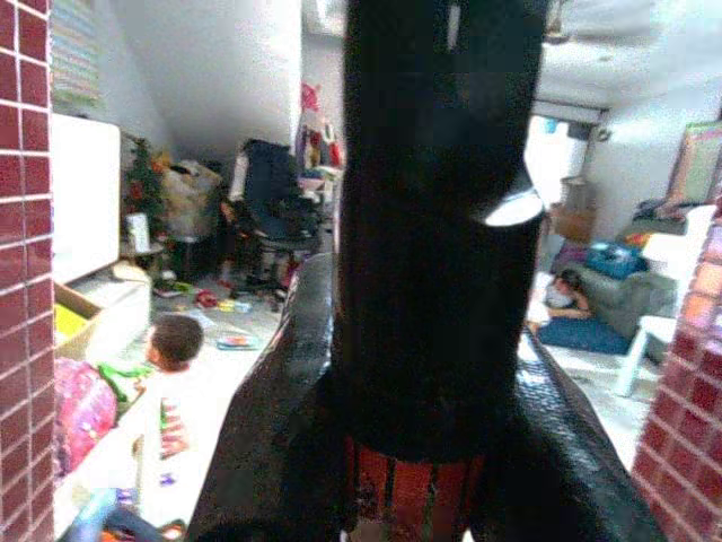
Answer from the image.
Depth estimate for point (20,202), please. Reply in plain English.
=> I'd estimate 491 millimeters.
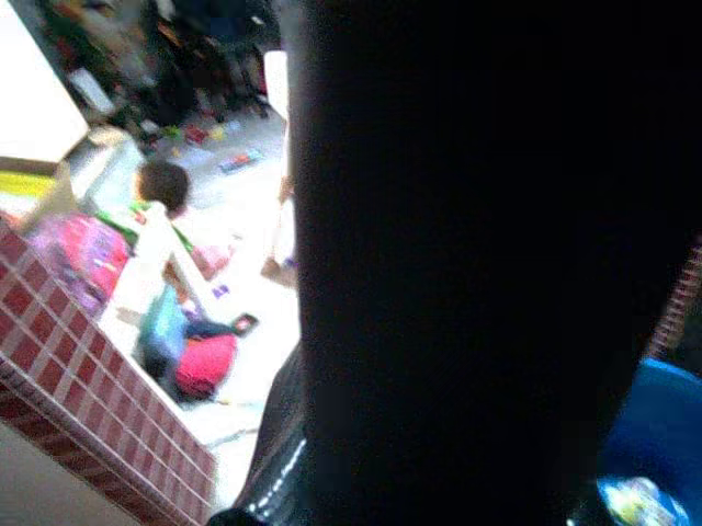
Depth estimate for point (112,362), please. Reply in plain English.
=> I'd estimate 721 millimeters.
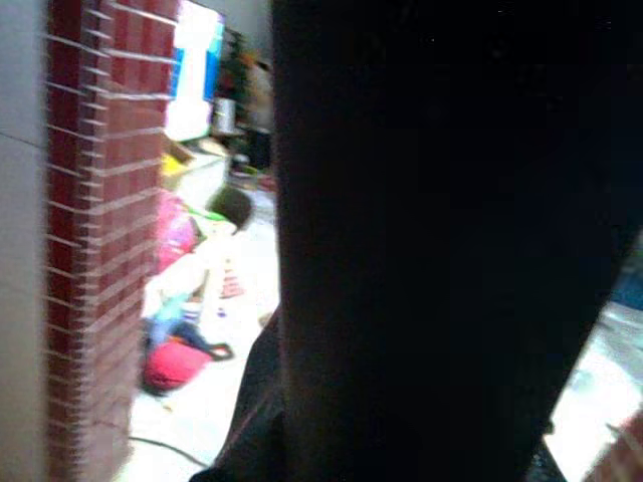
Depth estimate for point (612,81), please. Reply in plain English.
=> I'd estimate 49 millimeters.
